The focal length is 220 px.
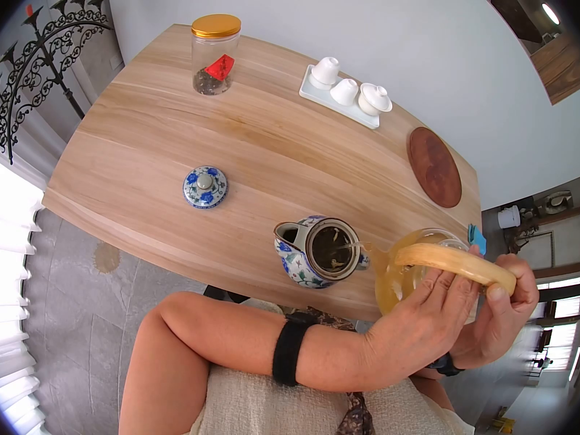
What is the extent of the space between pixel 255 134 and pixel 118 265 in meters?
0.947

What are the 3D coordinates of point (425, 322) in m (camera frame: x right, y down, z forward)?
(0.109, 0.083, 0.140)

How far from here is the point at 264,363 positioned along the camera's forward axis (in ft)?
0.528

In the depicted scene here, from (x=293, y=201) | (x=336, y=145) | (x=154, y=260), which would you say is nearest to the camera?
(x=154, y=260)

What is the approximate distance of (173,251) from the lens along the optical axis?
30.6 cm

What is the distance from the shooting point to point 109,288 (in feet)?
2.537

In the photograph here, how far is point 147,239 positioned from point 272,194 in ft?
0.725

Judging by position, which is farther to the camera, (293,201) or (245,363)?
(293,201)

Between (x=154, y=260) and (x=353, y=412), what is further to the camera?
(x=154, y=260)

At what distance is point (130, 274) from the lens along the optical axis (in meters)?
0.836

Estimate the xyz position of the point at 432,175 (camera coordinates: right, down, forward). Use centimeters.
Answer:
(38.8, -11.4, 50.5)

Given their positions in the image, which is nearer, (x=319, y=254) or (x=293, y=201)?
(x=319, y=254)

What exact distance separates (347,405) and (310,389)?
1.70 inches

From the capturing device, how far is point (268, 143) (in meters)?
0.394

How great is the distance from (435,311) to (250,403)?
17.4 cm

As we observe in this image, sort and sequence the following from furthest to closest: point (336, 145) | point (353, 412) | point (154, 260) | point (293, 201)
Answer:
point (336, 145), point (293, 201), point (154, 260), point (353, 412)

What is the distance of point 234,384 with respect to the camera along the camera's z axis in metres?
0.161

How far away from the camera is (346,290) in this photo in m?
0.378

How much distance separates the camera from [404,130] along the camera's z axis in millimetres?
532

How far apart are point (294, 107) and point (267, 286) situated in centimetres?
35.8

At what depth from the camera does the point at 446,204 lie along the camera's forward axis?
1.624 ft

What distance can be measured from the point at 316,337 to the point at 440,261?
11.8cm

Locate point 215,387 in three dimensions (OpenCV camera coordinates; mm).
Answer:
(-69, 161, 156)
